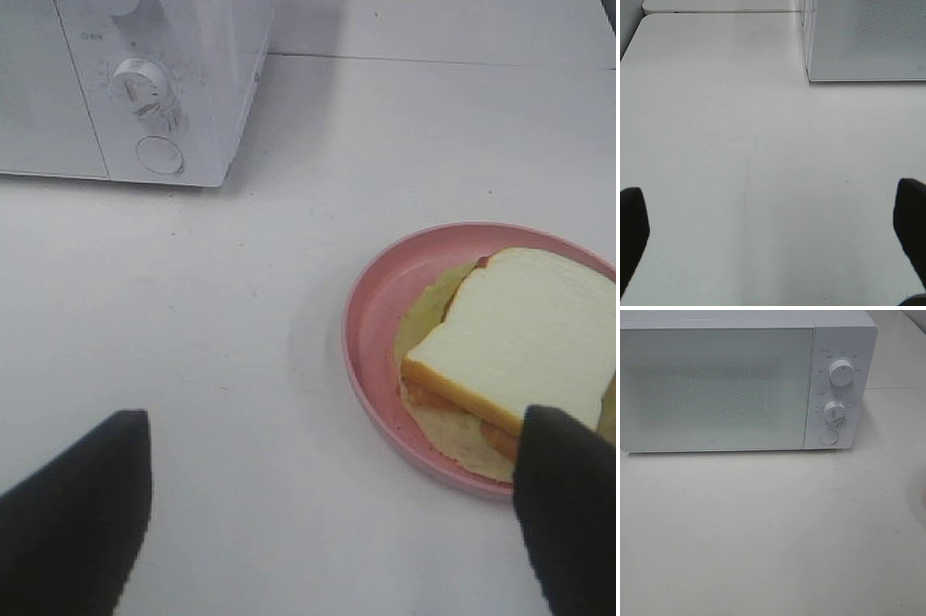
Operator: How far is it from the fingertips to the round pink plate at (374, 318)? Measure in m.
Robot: About 0.326 meters.
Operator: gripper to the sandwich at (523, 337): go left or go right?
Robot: Right.
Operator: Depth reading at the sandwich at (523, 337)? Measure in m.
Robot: About 0.386 meters.
